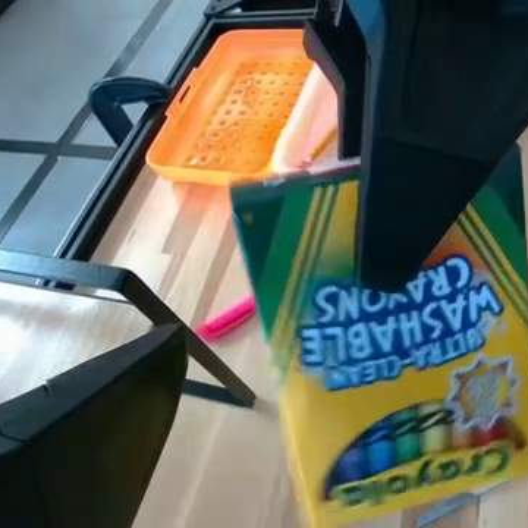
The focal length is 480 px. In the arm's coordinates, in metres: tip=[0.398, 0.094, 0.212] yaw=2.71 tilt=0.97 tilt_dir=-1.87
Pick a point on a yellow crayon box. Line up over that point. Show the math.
Yellow crayon box: pixel (399, 338)
Going straight down, the gripper lands at: (379, 374)
Error right in the picture: about 0.006 m
Error up in the picture: about 0.008 m
Picture right, in the arm's axes = (cos(yaw), sin(yaw)) = (cos(2.71), sin(2.71)) = (-0.908, 0.418)
Picture up, in the arm's axes = (-sin(yaw), cos(yaw)) = (-0.418, -0.908)
Move = error right * picture right + error up * picture up = 0.006 * (-0.908, 0.418) + 0.008 * (-0.418, -0.908) = (-0.009, -0.005) m
Target = tip + move = (0.398, 0.094) + (-0.009, -0.005) = (0.389, 0.089) m
Length of the move = sqrt((-0.009)^2 + (-0.005)^2) = 0.010 m
Already lined up (within 0.02 m)? 0.010 < 0.02, so yes
